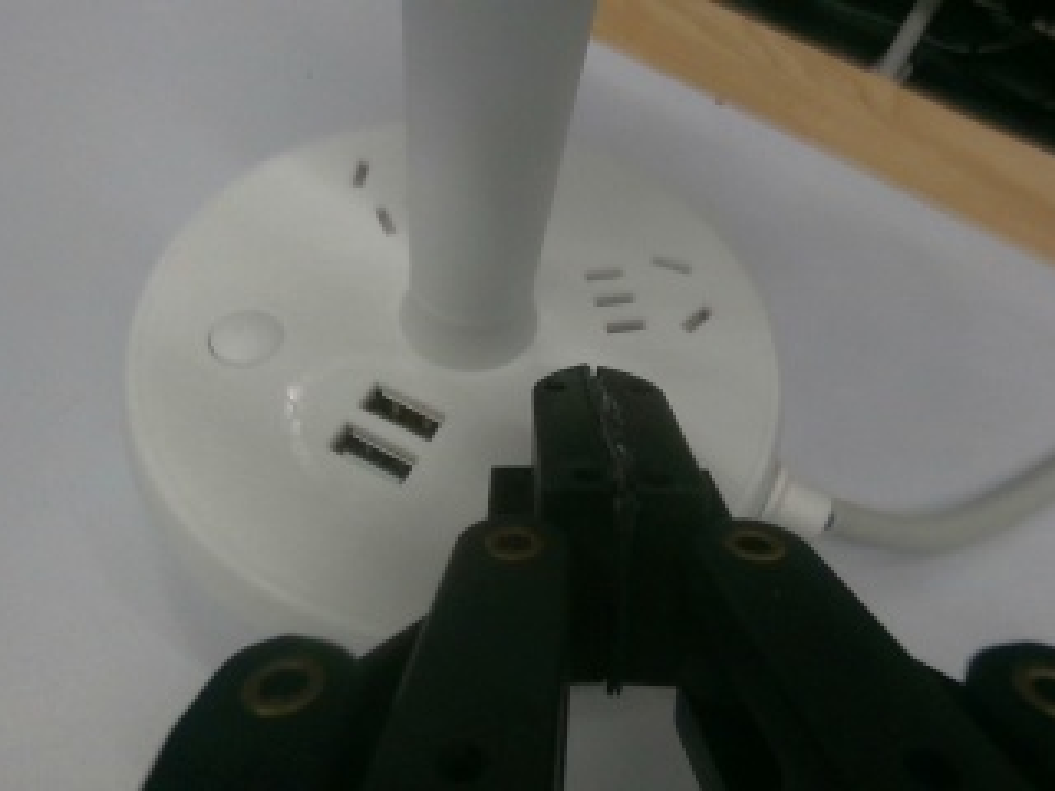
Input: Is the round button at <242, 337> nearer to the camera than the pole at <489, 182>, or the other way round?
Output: The pole, I think.
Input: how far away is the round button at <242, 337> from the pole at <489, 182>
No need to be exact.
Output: Looks like 6 cm.
